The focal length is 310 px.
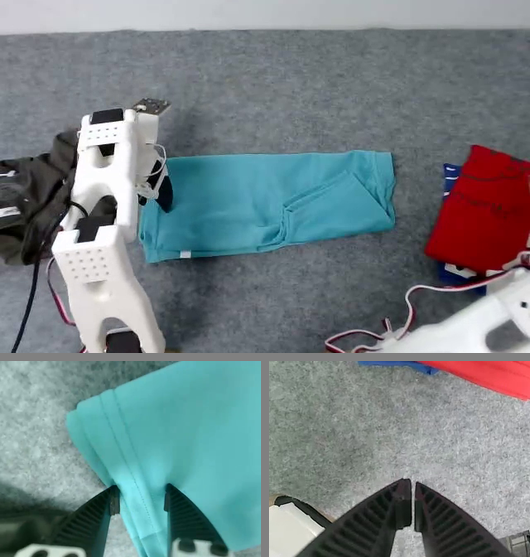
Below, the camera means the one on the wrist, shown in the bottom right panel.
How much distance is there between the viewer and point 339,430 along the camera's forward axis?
0.787 feet

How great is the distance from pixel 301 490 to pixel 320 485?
1.4 cm

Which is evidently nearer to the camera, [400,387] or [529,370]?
[529,370]

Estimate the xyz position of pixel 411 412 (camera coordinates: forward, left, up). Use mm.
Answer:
(241, -9, 36)

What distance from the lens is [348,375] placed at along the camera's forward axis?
22.8 cm

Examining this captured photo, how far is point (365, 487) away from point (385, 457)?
0.03 meters

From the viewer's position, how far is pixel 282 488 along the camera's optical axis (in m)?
0.25

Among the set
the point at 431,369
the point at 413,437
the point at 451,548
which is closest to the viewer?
the point at 451,548

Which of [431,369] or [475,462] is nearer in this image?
[431,369]

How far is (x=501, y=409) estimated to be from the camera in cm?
24.7

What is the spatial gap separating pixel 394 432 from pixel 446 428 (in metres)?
0.04

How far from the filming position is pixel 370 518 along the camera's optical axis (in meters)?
0.11

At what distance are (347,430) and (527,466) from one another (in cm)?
15.5

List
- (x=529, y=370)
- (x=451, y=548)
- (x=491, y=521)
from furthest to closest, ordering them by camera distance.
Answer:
(x=491, y=521)
(x=529, y=370)
(x=451, y=548)

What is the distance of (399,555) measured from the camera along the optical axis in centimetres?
28.1

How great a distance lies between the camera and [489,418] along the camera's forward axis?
9.79 inches

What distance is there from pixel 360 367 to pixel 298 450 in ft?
0.25

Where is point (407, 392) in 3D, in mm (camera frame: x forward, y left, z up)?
(235, -6, 51)

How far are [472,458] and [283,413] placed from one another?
149mm

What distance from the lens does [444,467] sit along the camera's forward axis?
258 mm

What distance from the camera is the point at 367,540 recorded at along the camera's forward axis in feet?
0.32

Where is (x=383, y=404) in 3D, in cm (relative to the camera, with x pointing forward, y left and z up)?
(23.7, 1.2, 4.1)
